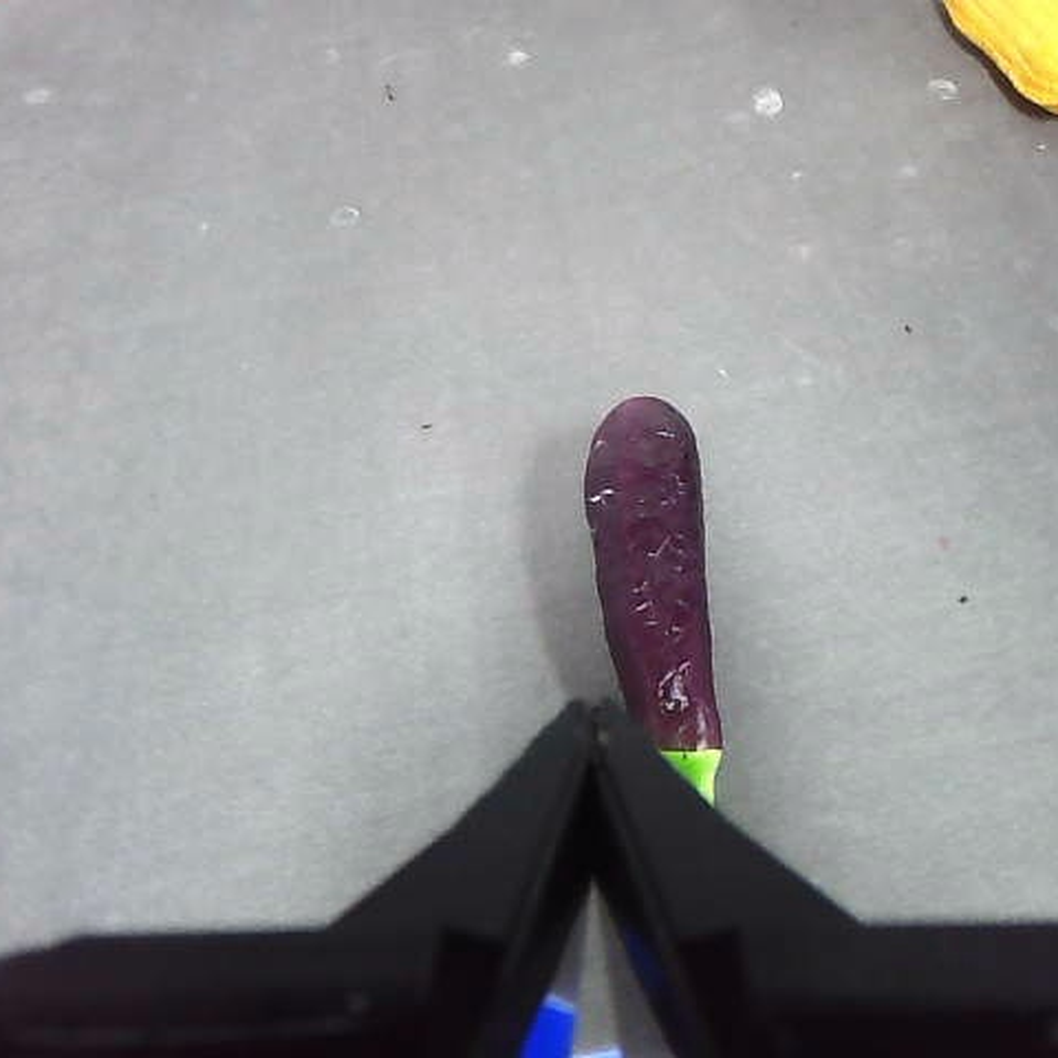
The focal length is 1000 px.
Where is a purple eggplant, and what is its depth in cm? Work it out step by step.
Location: (653, 563)
Opposite edges: (602, 606), (705, 597)
Span in pixels = √((705 - 602)² + (606 - 597)²) = 103 px
True span ≈ 3.5 cm
Distance = focal length · true span / span in pixels = 1000 · 3.5 / 103 = 34.0 cm
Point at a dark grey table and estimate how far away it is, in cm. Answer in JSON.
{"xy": [197, 441], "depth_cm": 44.2}
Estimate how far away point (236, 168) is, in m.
0.541
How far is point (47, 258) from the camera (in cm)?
51.6
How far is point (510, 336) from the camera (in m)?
0.458
